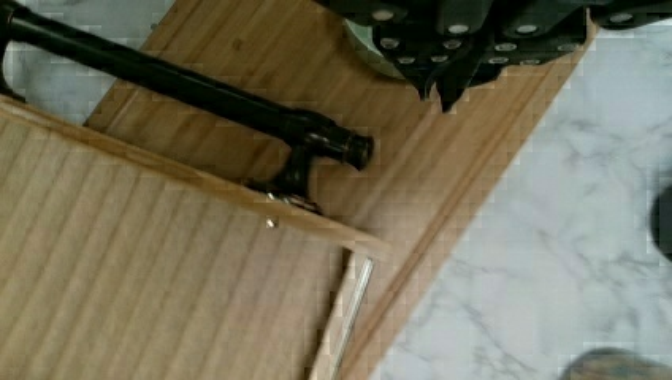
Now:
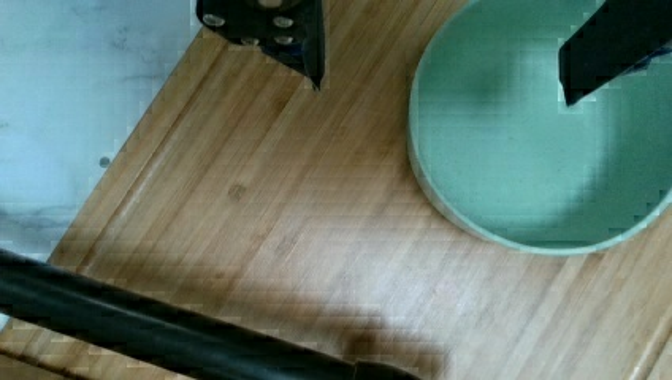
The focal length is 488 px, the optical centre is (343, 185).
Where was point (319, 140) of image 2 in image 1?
[291, 15]
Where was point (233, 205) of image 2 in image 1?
[234, 52]
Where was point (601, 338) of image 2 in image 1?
[456, 144]
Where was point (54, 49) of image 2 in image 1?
out of view
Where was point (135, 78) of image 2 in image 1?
out of view
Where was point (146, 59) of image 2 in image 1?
out of view
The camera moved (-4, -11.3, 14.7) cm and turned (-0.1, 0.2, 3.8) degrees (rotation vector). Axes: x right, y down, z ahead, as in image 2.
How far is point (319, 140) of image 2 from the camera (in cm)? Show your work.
Match in image 1: (291, 15)
Lens distortion: small
Without the rotation = (291, 15) rotated by (0.1, -0.2, -3.8) degrees = (278, 18)
Disparity in y = 18 - 140 = -122 px
Pixels from centre = 18 - 185 = -167 px
Depth = (focal length * move down - pixels from centre * move ahead) / disparity = (488 * (-11.3) - (-167) * 14.7) / (-122) = (-5514.4 - (-2454.9)) / (-122) = -3059.5 / (-122) = 25.1 cm
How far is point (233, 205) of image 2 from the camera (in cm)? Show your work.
Match in image 1: (234, 52)
Lens distortion: small
Without the rotation = (234, 52) rotated by (0.1, -0.2, -3.8) degrees = (224, 59)
Disparity in y = 59 - 205 = -146 px
Pixels from centre = 59 - 185 = -126 px
Depth = (focal length * move down - pixels from centre * move ahead) / disparity = (488 * (-11.3) - (-126) * 14.7) / (-146) = (-5514.4 - (-1852.2)) / (-146) = -3662.2 / (-146) = 25.1 cm
